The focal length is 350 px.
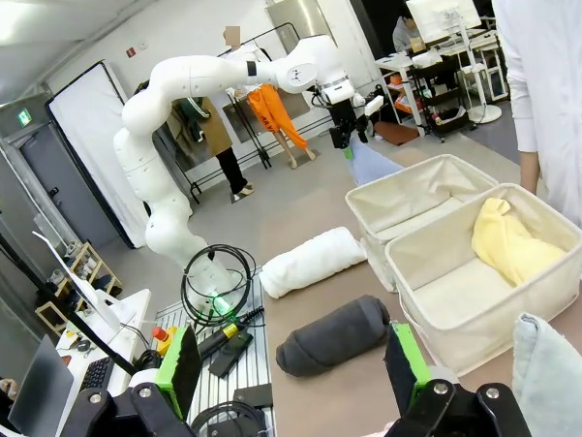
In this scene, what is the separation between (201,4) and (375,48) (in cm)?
220.2

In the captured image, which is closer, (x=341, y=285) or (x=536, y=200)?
(x=536, y=200)

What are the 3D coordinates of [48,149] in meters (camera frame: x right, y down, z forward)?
(-3.096, -0.899, 3.703)

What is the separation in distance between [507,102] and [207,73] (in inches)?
135.60

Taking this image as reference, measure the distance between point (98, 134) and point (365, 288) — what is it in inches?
159.61

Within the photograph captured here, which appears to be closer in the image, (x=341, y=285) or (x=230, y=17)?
(x=341, y=285)

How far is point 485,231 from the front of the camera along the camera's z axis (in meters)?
0.568

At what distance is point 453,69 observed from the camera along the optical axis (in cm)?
278.6

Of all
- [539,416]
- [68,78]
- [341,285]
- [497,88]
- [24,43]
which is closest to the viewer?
[539,416]

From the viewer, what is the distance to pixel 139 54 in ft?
12.505

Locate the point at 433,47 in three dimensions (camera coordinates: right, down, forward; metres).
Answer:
(1.379, -1.673, 2.967)

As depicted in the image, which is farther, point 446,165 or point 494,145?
point 494,145

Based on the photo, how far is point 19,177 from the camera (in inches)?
124.19

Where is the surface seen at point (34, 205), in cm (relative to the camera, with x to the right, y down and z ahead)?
(-290.0, -16.3, 323.7)

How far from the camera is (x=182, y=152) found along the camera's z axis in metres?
4.276

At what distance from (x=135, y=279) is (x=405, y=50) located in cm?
375.4

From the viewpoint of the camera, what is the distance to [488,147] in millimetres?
2521

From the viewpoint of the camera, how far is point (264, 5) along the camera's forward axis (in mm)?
3773

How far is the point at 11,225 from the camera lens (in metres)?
2.721

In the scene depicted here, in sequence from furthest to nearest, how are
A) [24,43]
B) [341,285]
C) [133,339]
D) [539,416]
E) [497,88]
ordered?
[497,88]
[24,43]
[133,339]
[341,285]
[539,416]

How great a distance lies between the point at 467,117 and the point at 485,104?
275 mm

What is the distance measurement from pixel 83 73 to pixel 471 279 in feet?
14.321

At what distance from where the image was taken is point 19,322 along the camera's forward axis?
213.0 cm
